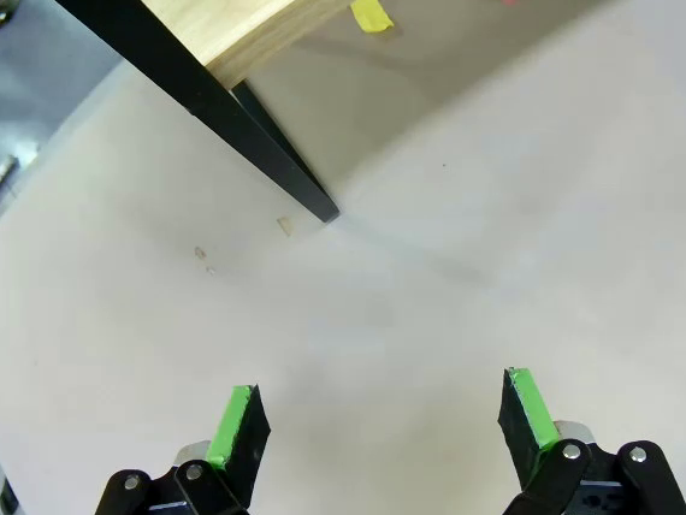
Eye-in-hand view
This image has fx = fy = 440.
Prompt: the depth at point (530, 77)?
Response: 24.3 centimeters.

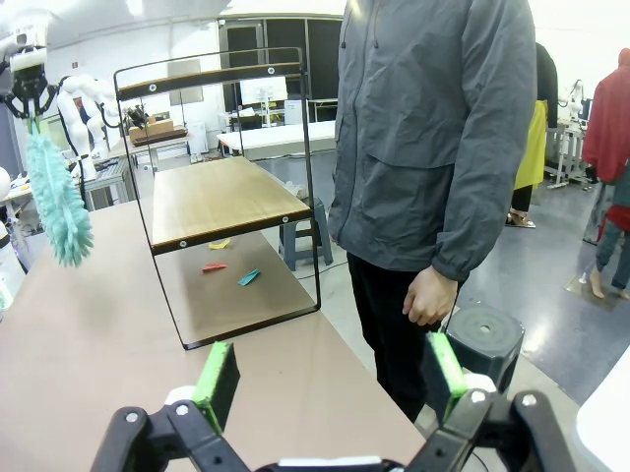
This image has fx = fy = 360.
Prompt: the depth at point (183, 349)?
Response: 45.5 centimeters.

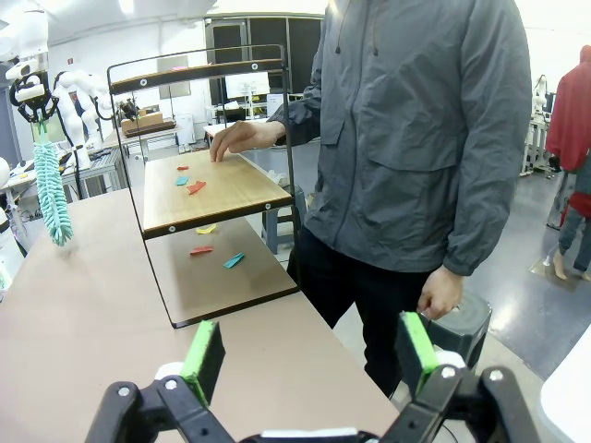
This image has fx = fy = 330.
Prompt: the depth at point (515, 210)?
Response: 263.0 centimeters.

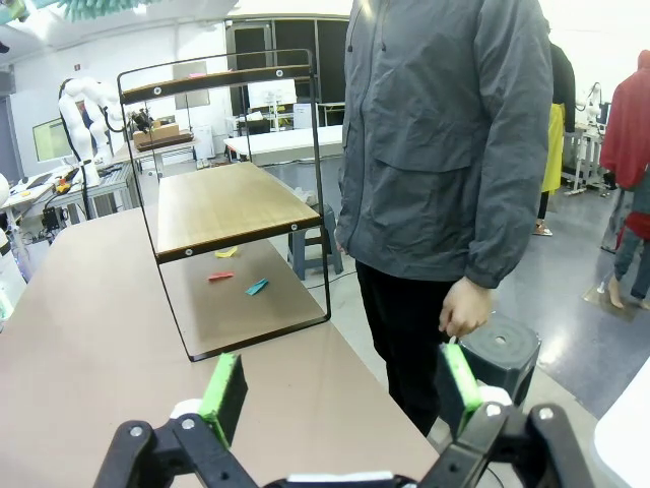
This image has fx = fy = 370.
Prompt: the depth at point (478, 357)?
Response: 101.2 centimeters.

